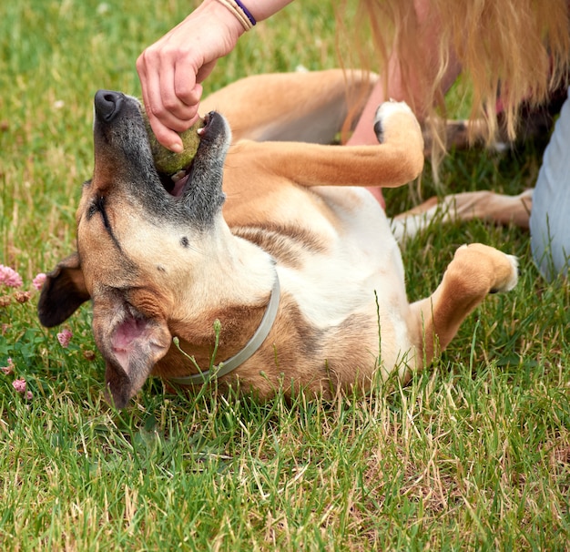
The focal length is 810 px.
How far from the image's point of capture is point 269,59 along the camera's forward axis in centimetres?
541

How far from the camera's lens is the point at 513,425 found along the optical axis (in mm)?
2615

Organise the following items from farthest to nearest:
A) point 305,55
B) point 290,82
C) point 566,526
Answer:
1. point 305,55
2. point 290,82
3. point 566,526

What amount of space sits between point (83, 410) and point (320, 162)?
1299 mm

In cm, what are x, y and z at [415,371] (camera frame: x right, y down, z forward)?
(47, 34, 290)

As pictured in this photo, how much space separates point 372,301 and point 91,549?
4.42 ft

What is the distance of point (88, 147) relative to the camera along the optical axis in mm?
4695

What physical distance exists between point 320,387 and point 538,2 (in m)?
1.75

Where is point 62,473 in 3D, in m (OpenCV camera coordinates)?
(-0.71, 0.63, 2.57)

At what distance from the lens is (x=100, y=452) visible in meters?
2.73

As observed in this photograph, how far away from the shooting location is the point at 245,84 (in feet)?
13.3

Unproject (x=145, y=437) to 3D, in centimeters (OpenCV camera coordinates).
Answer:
(-48, 56, 279)

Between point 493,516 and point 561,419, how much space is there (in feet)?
1.80

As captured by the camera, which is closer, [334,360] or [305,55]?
[334,360]

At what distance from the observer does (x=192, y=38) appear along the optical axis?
8.34ft

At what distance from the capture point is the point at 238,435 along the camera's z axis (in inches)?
112

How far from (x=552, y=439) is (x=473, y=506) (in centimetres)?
43

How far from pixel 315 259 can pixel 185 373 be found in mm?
691

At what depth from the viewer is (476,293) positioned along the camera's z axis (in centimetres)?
291

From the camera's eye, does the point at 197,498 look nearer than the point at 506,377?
Yes

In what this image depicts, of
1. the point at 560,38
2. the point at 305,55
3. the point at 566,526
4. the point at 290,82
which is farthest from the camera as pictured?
the point at 305,55

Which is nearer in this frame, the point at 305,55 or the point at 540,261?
the point at 540,261

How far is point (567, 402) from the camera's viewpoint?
8.95 ft
